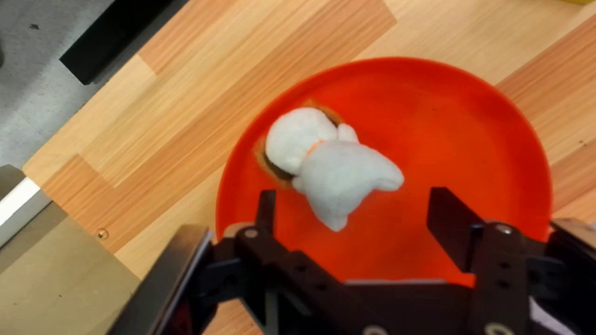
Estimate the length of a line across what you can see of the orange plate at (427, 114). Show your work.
True size ≈ 17.1 cm
Edges: (226, 164), (549, 175)
Size in the image = sqrt((549 - 226)^2 + (175 - 164)^2) = 323 px
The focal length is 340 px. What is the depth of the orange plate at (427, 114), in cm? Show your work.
Distance = focal length * true size / size in the image = 340 * 17.1 / 323 = 18.0 cm
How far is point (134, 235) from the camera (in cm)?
22.7
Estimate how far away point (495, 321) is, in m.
0.07
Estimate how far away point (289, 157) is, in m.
0.18
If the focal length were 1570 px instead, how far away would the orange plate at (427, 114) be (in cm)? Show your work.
Distance = focal length * true size / size in the image = 1570 * 17.1 / 323 = 83.1 cm
